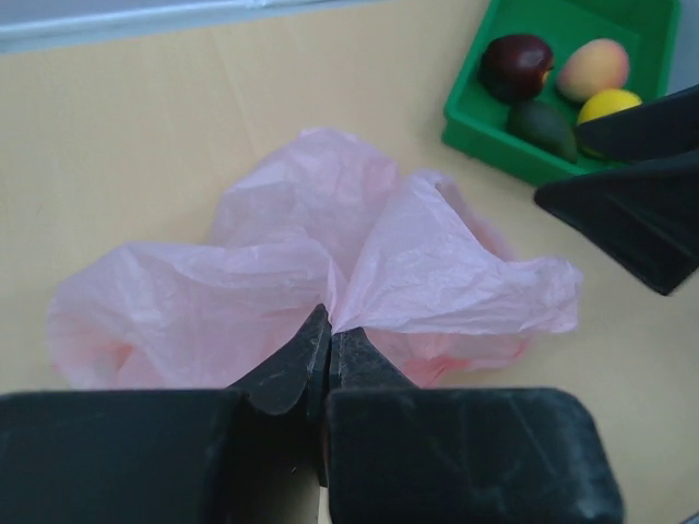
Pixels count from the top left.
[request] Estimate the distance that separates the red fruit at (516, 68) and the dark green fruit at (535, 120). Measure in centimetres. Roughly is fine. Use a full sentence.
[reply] The distance separating the red fruit at (516, 68) and the dark green fruit at (535, 120) is roughly 7 centimetres.
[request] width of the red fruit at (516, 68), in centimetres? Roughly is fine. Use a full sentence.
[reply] The estimated width of the red fruit at (516, 68) is 8 centimetres.
